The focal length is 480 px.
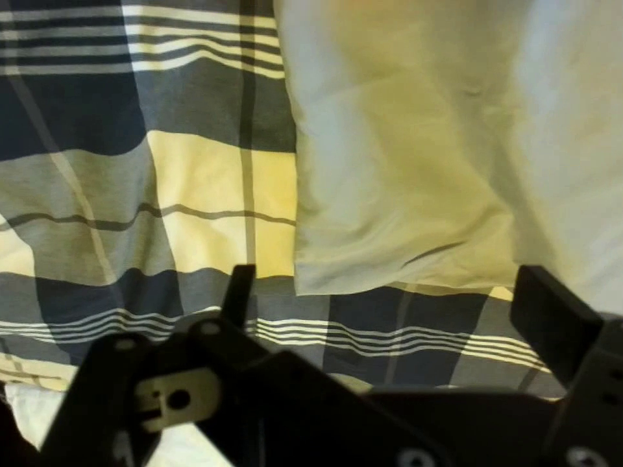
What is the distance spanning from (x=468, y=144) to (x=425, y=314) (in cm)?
20.7

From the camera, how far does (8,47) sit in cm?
29.5

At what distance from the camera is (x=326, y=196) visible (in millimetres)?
324

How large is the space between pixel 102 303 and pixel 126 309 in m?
0.025

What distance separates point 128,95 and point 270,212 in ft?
0.456

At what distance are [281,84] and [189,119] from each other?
72mm

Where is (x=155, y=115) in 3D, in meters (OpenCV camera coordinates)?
(-0.110, -0.083, 0.332)

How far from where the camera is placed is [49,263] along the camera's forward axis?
1.482 ft

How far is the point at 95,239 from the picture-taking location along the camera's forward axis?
0.420 m

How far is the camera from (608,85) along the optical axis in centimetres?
28.0

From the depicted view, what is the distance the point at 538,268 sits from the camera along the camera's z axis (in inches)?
6.10

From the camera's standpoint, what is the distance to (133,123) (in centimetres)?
33.1

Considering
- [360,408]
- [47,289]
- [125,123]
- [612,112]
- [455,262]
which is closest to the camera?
[360,408]

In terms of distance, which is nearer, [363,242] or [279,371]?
[279,371]

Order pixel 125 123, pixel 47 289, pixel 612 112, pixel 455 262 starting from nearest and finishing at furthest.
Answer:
pixel 612 112 < pixel 125 123 < pixel 455 262 < pixel 47 289

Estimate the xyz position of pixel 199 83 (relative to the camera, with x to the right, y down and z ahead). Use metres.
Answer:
(-0.075, -0.100, 0.315)

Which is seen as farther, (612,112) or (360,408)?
(612,112)

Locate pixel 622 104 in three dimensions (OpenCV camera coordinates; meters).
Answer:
(0.182, -0.076, 0.288)

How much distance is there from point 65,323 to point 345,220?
0.370m

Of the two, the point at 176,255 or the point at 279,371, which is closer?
the point at 279,371

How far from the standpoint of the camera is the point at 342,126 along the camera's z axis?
296 mm

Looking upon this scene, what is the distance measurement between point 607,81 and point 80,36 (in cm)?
31.6

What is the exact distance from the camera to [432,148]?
0.314m
